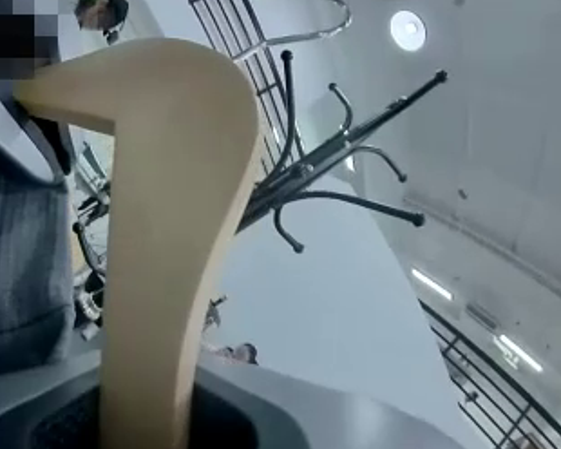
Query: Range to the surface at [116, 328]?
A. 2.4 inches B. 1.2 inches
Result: A
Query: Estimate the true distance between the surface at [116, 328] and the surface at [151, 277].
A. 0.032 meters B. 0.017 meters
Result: B
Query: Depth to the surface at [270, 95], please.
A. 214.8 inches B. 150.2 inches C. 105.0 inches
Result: B
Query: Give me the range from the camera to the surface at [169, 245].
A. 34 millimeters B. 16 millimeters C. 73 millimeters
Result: C
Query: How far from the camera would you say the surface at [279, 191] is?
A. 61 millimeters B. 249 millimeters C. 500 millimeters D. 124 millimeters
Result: C
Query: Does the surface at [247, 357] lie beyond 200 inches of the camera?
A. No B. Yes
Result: A
